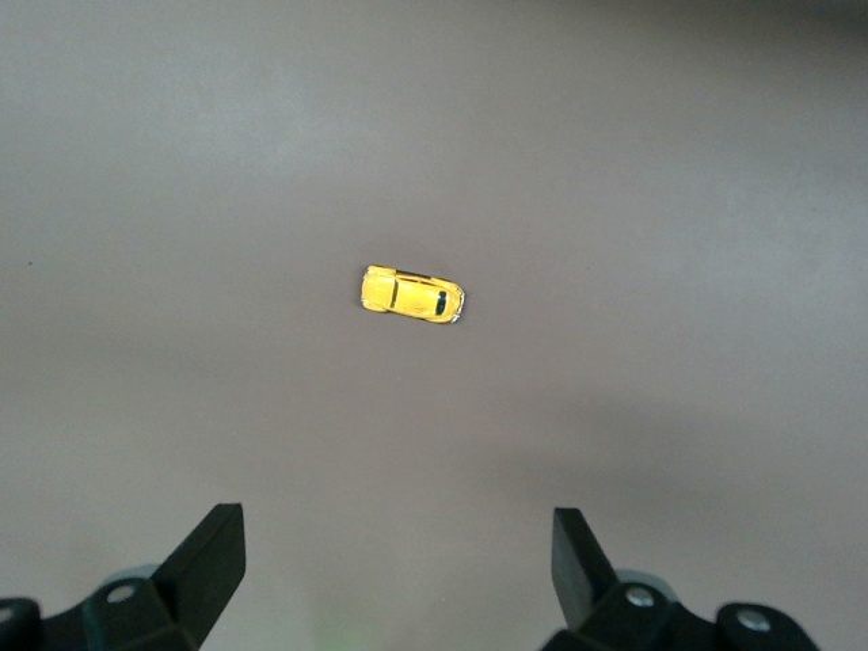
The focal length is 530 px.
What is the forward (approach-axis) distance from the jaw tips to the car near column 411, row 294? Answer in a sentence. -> The car near column 411, row 294 is 391 mm ahead.
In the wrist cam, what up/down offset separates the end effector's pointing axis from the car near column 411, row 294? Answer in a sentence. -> It's 49 mm up.
